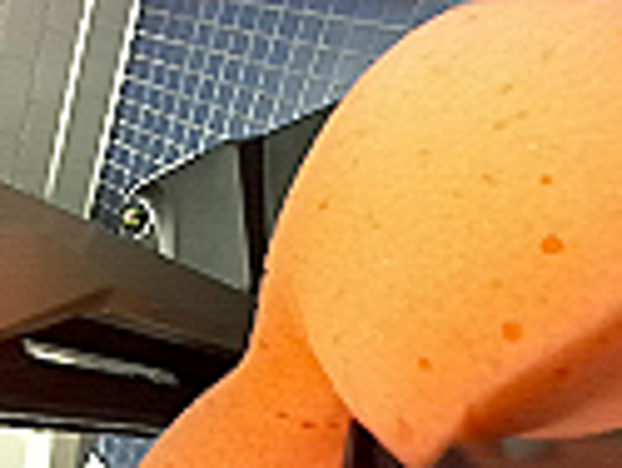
Query: How far away from the viewer does pixel (266, 171) sit? Roughly is fine. Say it as you would aloud.
Result: Fifty-four centimetres.
Query: How far away from the viewer does pixel (166, 22) sit? Roughly is fine. Say it as you would aloud.
Result: Ninety-six centimetres.
Query: How far away from the viewer does pixel (266, 82) sit? Roughly is fine. Say it as you would aloud.
Result: Eighty-three centimetres.
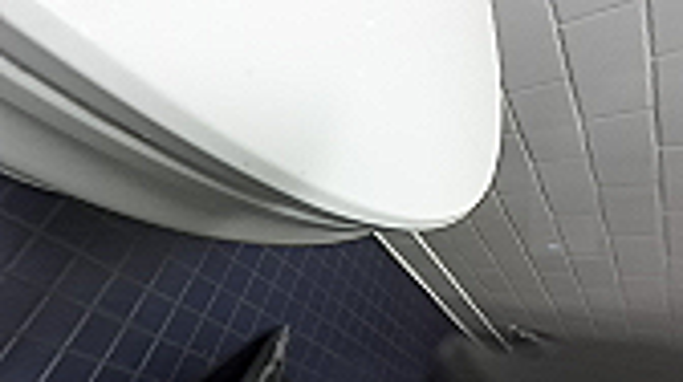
Query: How far away from the viewer does pixel (160, 290) sit? Roughly is fine. Say it as you would aloud.
Result: Fifty-five centimetres.
Query: How far away from the viewer does pixel (388, 294) sit? Roughly is fine. Say it as you would aloud.
Result: One hundred three centimetres.
Query: How far away from the viewer does pixel (575, 119) sit? Roughly is fine. Say it as you would aloud.
Result: Fifty-four centimetres.
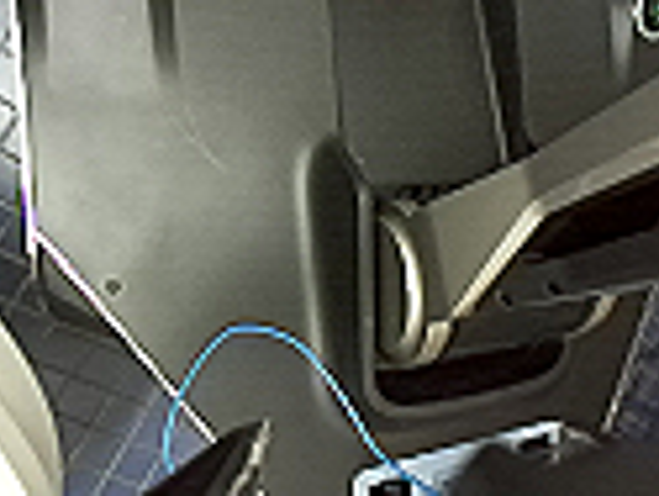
Query: How far away from the viewer does pixel (403, 213) sit? Roughly is fine. Say it as you would aloud.
Result: Thirty-four centimetres.
Query: How far away from the viewer does pixel (297, 393) sit? Roughly is fine. Say it as you would aloud.
Result: Thirty-seven centimetres.
Query: How far away from the viewer does pixel (260, 213) sit? Roughly is fine. Say it as you would aloud.
Result: Thirty-six centimetres.
